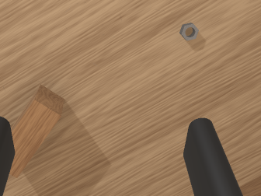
- What is the depth separation between the nut located at [192, 35] and the spot at pixel [159, 166], the farther of the two? Use a full sentence.
- The spot at pixel [159, 166] is farther from the camera than the nut located at [192, 35] by 0.071 m.
- The nut located at [192, 35] and the spot at pixel [33, 137]: distance? Use a full sentence.
- From the nut located at [192, 35] to the spot at pixel [33, 137] it is 0.231 m.
- How far away from the viewer does the spot at pixel [20, 13] sit? Use a full sentence.
- The spot at pixel [20, 13] is at a depth of 0.378 m.
